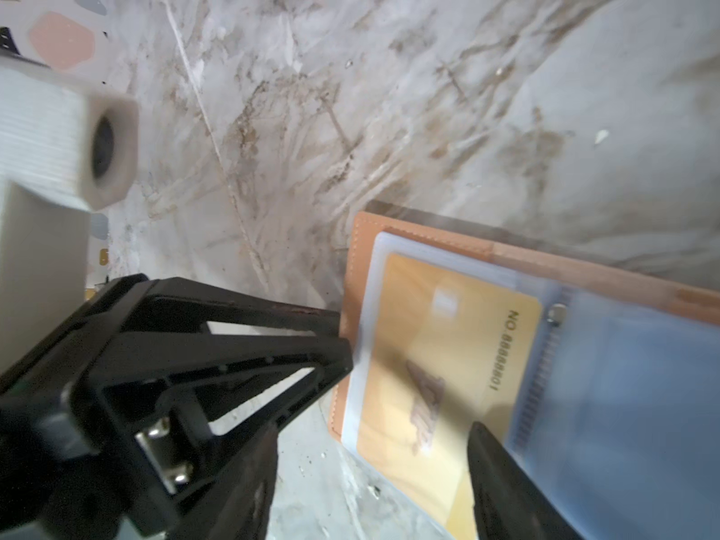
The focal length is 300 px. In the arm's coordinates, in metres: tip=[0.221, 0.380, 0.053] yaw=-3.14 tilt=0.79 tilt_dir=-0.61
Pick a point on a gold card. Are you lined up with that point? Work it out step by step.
Gold card: at (455, 327)
Spot straight below the gripper: (413, 411)
Gap right in the picture ≈ 0.015 m
Gap up in the picture ≈ 0.032 m
Picture right, in the arm's axes = (cos(yaw), sin(yaw)) = (cos(-3.14), sin(-3.14)) = (-1.000, -0.002)
Picture up, in the arm's axes = (-sin(yaw), cos(yaw)) = (0.002, -1.000)
Move = gap right × picture right + gap up × picture up = 0.015 × (-1.000, -0.002) + 0.032 × (0.002, -1.000) = (-0.015, -0.032) m
Target = tip + move = (0.221, 0.380) + (-0.015, -0.032) = (0.206, 0.348) m
Distance to move = √((-0.015)² + (-0.032)²) = 0.035 m
Lined up (within 0.02 m)? 0.035 ≥ 0.02, so no
